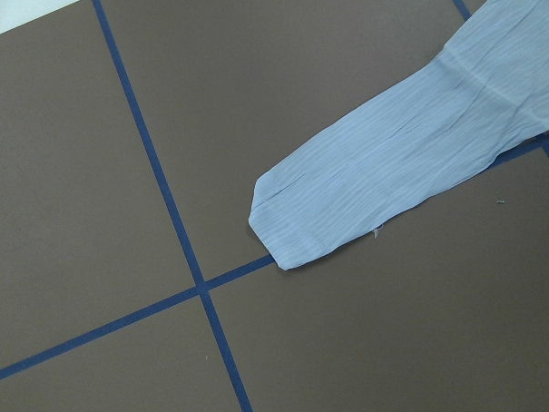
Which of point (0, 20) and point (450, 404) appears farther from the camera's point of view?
point (0, 20)

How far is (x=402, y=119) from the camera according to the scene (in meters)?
0.470

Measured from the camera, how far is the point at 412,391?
40.7 centimetres

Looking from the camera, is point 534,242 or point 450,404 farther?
point 534,242

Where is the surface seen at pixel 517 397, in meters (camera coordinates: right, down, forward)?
(0.233, 0.184, 0.398)

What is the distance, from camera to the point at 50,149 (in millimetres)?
495

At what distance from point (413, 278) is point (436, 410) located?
12.7cm

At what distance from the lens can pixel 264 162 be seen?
0.472m

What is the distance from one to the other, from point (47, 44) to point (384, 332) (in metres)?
0.523

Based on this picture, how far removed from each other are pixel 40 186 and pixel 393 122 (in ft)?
1.334

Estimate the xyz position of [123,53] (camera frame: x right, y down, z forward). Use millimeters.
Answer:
(-183, -185, 517)

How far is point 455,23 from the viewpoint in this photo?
49.4 centimetres

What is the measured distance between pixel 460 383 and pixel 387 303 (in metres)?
0.101

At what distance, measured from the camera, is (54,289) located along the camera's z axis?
1.497 ft

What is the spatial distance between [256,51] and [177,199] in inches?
7.85

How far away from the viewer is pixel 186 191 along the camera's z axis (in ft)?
1.546

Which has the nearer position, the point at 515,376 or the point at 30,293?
the point at 515,376

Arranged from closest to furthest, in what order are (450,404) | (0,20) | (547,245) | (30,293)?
1. (450,404)
2. (547,245)
3. (30,293)
4. (0,20)

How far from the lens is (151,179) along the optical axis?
477mm

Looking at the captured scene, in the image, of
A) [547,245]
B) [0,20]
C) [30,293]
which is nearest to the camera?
[547,245]

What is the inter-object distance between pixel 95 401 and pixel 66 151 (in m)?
0.278

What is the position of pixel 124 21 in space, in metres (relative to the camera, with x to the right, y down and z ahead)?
(-0.186, -0.229, 0.528)

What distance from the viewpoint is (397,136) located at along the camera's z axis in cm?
46.5
